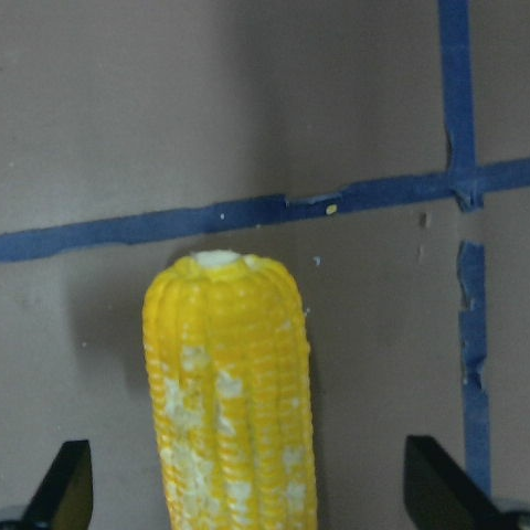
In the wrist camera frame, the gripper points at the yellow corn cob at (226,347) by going up.
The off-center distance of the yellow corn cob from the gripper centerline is 6 mm left.
